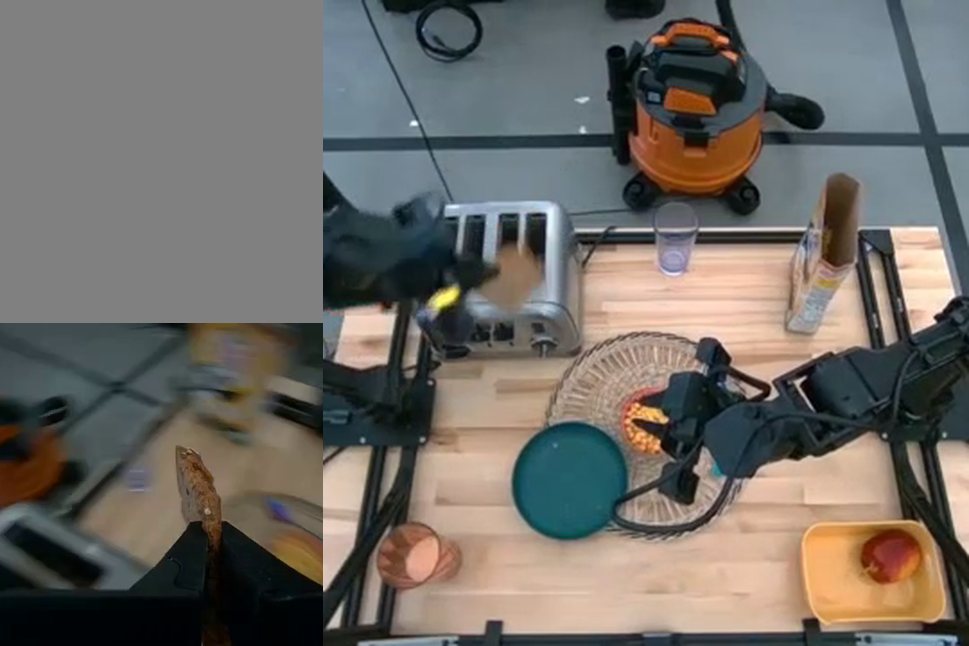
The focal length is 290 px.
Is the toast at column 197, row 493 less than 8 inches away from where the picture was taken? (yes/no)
yes

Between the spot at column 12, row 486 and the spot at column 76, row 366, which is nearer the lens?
the spot at column 12, row 486

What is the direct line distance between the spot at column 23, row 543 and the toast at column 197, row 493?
11.3 inches

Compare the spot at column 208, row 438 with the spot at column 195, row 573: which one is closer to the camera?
the spot at column 195, row 573

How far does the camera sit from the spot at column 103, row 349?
100.3 inches

